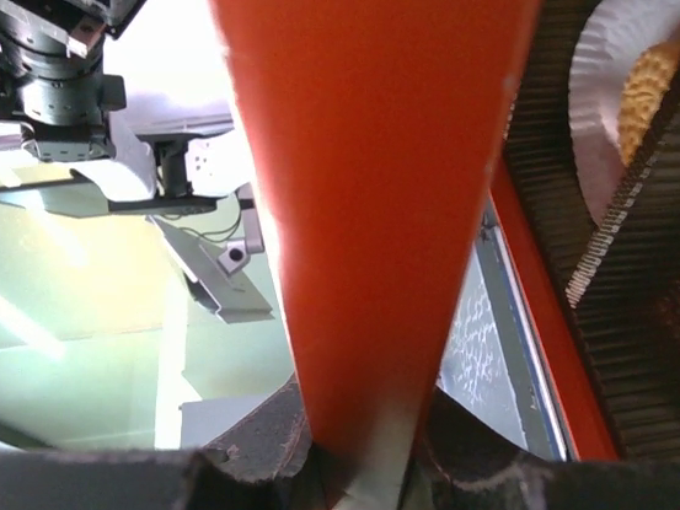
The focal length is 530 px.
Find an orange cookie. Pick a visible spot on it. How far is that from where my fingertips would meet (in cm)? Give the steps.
Where the fingertips would meet: at (361, 345), depth: about 14.9 cm
Orange cookie: at (654, 69), depth: about 19.2 cm
Ahead = object depth - fingertip depth = 19.2 - 14.9 = 4.3 cm
Right of the fingertips: about 10.7 cm
Down from the fingertips: about -9.6 cm
Distance = sqrt(ahead^2 + right^2 + down^2) = sqrt(4.3^2 + 10.7^2 + (-9.6)^2) = 15.0 cm
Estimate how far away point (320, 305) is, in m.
0.061
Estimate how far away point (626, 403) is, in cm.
19.6
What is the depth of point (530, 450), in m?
0.424
